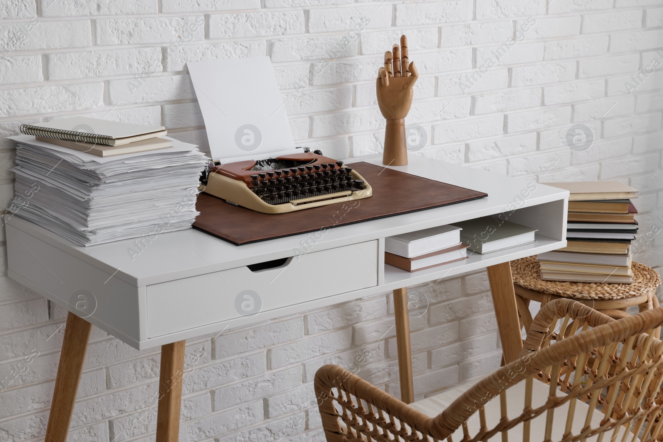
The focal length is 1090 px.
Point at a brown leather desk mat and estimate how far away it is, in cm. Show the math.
Pixel: (321, 217)
Opposite edges: (195, 227), (486, 193)
Span in the image = √((486 − 195)² + (227 − 193)²) = 293 px
Physical span ≈ 53.6 cm
Depth = focal length × physical span / span in the image = 1090 × 53.6 / 293 = 199.4 cm
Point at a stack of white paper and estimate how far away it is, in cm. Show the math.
Pixel: (107, 191)
Opposite edges: (15, 189), (196, 193)
Span in the image = √((196 − 15)² + (193 − 189)²) = 181 px
Physical span ≈ 31.0 cm
Depth = focal length × physical span / span in the image = 1090 × 31.0 / 181 = 186.7 cm
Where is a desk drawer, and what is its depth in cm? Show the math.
Pixel: (260, 288)
Opposite edges: (148, 312), (377, 260)
Span in the image = √((377 − 148)² + (312 − 260)²) = 235 px
Physical span ≈ 39.0 cm
Depth = focal length × physical span / span in the image = 1090 × 39.0 / 235 = 180.9 cm
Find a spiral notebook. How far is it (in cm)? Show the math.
Pixel: (93, 131)
Opposite edges: (20, 129), (165, 134)
Span in the image = √((165 − 20)² + (134 − 129)²) = 145 px
Physical span ≈ 25.1 cm
Depth = focal length × physical span / span in the image = 1090 × 25.1 / 145 = 188.7 cm
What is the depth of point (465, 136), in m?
2.70
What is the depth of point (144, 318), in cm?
169.9
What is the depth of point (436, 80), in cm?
259.8
